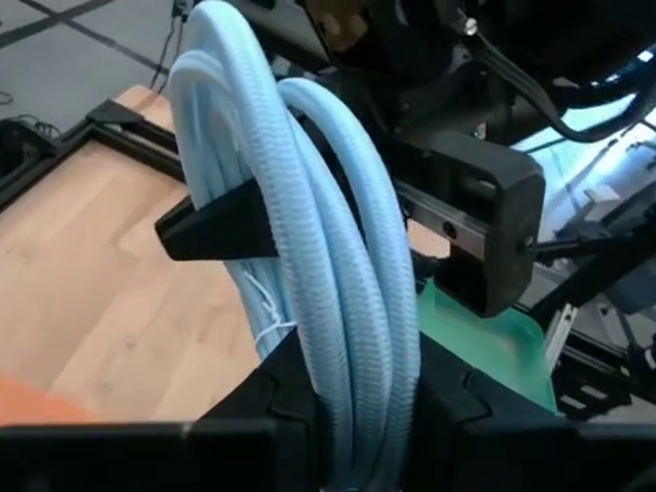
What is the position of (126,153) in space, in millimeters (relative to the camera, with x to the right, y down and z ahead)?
(-296, -135, 634)

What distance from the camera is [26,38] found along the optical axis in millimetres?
2122

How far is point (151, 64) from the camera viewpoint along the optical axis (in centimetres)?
245.6

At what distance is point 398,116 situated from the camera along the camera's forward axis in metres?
0.183

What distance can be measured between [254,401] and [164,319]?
0.460 metres

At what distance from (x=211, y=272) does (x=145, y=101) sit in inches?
14.23

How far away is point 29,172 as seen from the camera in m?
0.522

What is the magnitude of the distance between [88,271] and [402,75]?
436mm

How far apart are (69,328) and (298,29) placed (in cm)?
70.4

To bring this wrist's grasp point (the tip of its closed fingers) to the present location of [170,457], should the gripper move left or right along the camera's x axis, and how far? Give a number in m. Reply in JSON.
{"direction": "left", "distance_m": 0.017}

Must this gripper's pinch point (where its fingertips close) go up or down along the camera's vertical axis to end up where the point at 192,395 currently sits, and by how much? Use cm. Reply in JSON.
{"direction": "down", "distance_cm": 13.2}

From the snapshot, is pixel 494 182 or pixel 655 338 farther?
pixel 655 338

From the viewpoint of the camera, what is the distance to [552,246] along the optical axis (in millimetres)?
623

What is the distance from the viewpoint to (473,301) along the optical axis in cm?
15.8

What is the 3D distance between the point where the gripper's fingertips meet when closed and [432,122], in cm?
11.5

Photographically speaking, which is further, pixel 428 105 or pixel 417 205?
pixel 428 105

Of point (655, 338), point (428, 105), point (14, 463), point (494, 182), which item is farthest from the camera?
point (655, 338)

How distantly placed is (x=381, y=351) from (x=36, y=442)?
0.165 ft

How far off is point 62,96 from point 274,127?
2337 mm

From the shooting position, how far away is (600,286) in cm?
63.8

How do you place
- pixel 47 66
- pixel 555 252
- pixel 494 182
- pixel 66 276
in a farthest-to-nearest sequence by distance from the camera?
pixel 47 66 > pixel 555 252 > pixel 66 276 > pixel 494 182

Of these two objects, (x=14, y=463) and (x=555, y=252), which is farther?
(x=555, y=252)

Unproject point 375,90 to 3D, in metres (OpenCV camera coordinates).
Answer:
(0.019, -0.063, 0.183)

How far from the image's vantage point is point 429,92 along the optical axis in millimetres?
187

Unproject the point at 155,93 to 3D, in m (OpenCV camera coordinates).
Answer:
(-0.309, -0.272, 0.774)

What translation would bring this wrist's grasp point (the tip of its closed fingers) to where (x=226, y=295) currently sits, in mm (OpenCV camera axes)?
(-132, 42, 434)

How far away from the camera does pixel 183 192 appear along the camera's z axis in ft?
2.081
